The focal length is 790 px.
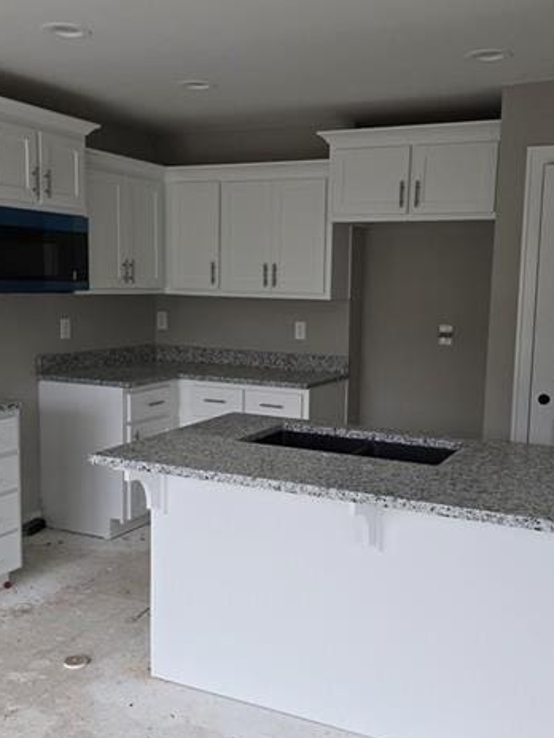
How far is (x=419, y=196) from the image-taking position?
4288 mm

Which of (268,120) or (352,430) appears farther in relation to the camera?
(268,120)

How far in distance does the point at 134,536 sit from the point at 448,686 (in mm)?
2434

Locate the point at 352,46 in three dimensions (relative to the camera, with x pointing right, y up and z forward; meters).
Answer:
(0.31, 1.33, 3.28)

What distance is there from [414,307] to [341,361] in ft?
1.85

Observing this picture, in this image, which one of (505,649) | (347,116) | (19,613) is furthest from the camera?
(347,116)

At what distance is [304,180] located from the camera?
4.70 meters

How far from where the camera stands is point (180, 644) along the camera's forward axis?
9.33 ft

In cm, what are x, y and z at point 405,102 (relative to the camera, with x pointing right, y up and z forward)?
(70, 145, 432)

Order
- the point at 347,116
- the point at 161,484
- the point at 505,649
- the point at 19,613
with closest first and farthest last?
the point at 505,649
the point at 161,484
the point at 19,613
the point at 347,116

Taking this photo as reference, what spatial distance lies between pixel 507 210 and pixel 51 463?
2.83 metres

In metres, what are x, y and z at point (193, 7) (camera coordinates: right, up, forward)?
(-0.30, 1.30, 2.84)

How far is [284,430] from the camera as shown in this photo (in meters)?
3.16

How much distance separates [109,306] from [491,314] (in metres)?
2.42

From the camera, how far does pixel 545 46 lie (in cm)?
325

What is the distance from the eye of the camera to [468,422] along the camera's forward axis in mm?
4781

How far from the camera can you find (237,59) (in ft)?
11.5

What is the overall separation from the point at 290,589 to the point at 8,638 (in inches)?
52.1

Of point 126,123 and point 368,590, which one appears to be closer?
point 368,590

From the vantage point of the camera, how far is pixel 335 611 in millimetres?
2575

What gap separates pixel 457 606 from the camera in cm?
240

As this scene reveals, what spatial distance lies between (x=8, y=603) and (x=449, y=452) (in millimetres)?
2093

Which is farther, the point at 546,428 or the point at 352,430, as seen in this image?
the point at 546,428
